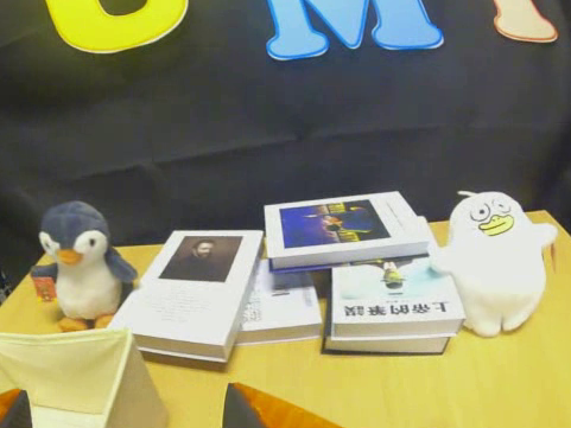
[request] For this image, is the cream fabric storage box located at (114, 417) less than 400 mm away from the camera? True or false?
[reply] true
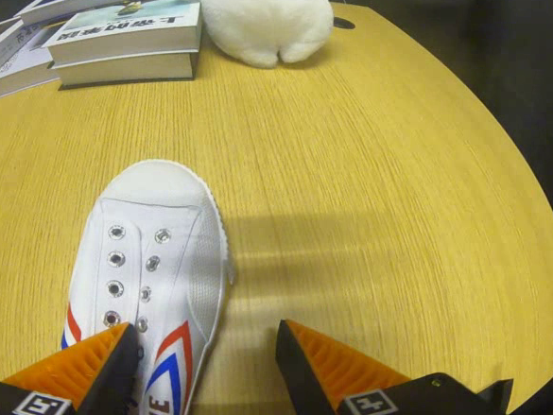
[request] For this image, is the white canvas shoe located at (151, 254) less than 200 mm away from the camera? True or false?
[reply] true
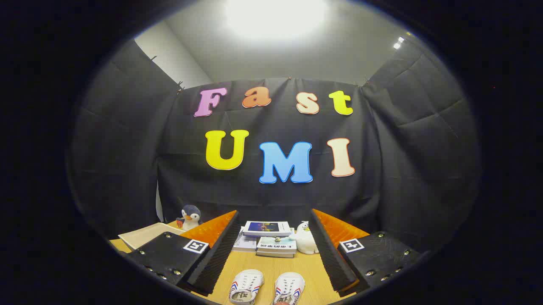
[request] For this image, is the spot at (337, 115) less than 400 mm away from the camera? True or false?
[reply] false
